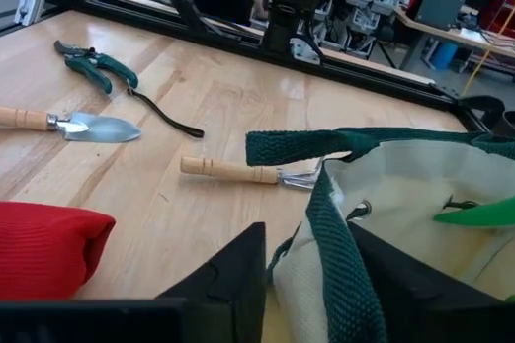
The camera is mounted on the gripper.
Prompt: If the arms must not cross, with one working from the image's left and the other from its right, which object goes to the right arm, the dark green loop handle seen at [275, 147] or the wooden handle seen at [194, 166]?
Response: the dark green loop handle

Prompt: Viewing this photo upside down, on which side of the dark green loop handle seen at [275, 147] does the wooden handle seen at [194, 166] appear: left or right?
Response: right

